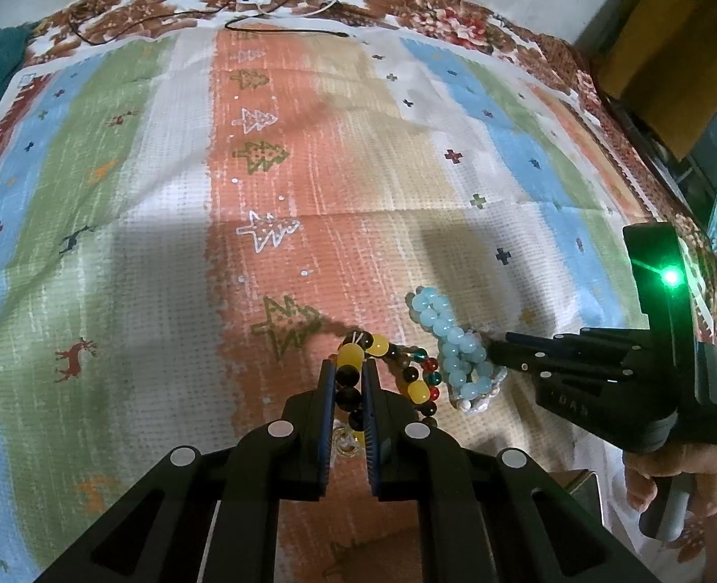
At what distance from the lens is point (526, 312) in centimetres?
24.0

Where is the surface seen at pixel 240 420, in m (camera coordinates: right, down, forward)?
(-0.063, 0.070, 0.152)

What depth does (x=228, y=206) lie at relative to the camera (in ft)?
0.67

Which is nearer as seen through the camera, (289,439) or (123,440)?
(289,439)

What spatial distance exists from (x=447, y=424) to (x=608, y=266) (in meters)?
0.33

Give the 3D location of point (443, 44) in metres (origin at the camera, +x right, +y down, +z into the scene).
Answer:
(0.181, -0.513, 0.489)

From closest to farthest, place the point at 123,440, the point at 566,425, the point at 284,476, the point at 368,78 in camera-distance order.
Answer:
the point at 284,476
the point at 123,440
the point at 566,425
the point at 368,78

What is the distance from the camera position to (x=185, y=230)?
0.19 m

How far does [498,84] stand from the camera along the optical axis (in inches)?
18.64

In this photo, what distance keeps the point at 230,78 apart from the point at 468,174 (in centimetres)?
27.6

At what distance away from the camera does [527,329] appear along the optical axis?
0.23 meters

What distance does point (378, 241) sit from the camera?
0.739 feet

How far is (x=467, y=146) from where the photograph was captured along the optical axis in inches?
12.21

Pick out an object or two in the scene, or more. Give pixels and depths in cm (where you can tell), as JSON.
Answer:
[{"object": "pale blue bead bracelet", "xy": [444, 325]}, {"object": "striped cloth", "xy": [147, 223], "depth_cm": 17.4}, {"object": "yellow-and-dark bead bracelet", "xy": [378, 348]}]

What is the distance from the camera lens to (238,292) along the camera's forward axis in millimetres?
182

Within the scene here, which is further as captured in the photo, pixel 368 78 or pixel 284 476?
pixel 368 78

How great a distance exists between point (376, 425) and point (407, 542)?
131mm

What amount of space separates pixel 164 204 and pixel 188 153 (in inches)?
2.54
